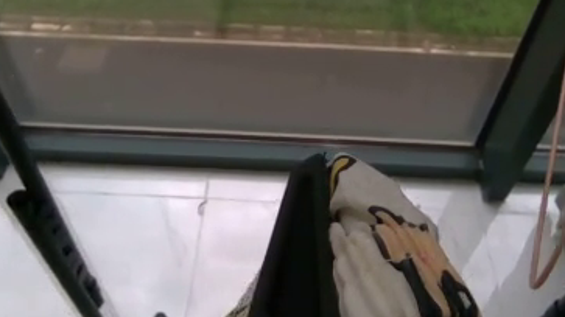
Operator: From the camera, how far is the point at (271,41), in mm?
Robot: 1340 millimetres
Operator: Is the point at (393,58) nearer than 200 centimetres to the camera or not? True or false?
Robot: true
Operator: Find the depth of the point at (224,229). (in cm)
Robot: 142.4 centimetres
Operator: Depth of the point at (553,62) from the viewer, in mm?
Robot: 1183 millimetres
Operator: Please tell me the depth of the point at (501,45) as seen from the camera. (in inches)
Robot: 52.5 inches
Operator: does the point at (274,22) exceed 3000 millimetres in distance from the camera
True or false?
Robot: false
